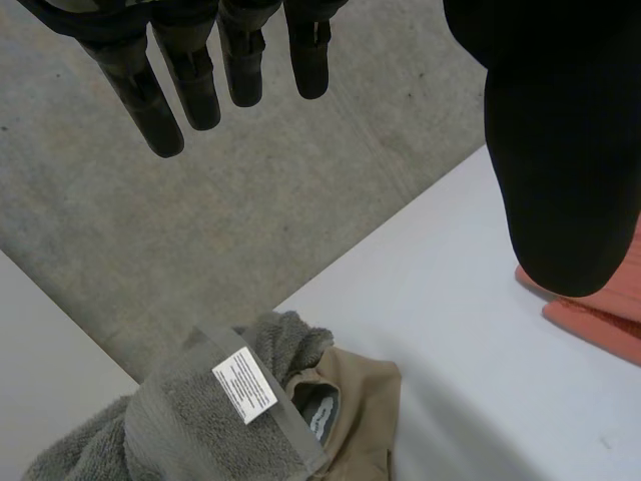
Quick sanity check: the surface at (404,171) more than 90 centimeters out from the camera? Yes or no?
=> no
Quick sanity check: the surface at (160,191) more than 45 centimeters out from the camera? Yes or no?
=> yes
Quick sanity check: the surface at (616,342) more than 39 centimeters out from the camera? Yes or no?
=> no
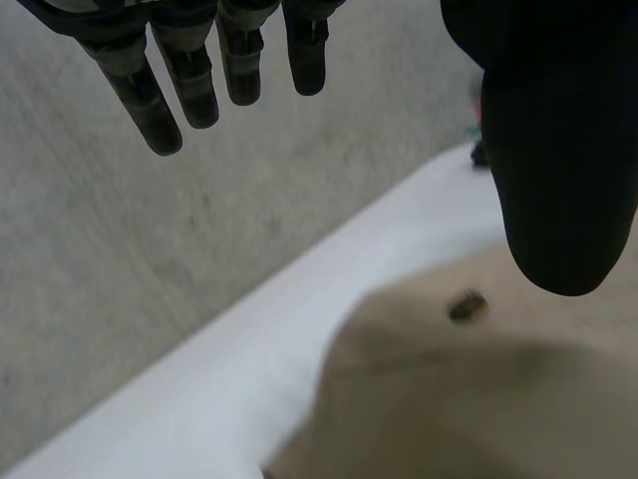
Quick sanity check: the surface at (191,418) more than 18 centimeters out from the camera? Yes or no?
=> yes
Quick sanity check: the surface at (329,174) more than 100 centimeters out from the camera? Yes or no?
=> no
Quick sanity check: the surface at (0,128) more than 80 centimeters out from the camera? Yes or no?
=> no
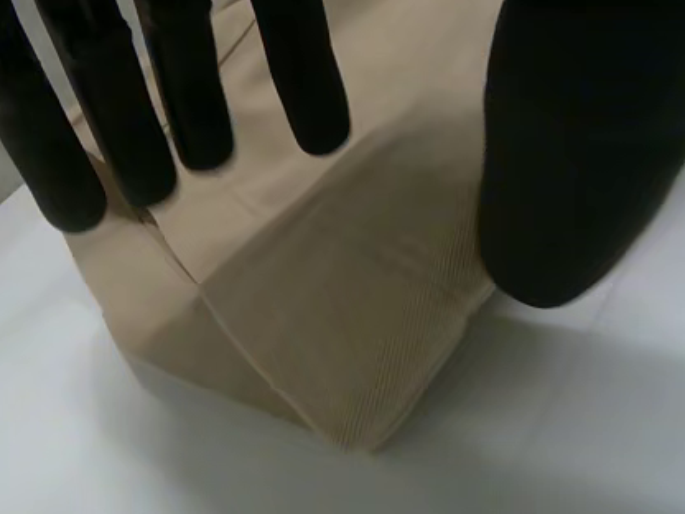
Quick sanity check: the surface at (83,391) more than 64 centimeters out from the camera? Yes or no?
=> no
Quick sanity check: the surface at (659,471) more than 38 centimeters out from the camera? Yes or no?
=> no
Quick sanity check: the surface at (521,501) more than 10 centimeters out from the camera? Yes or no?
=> yes
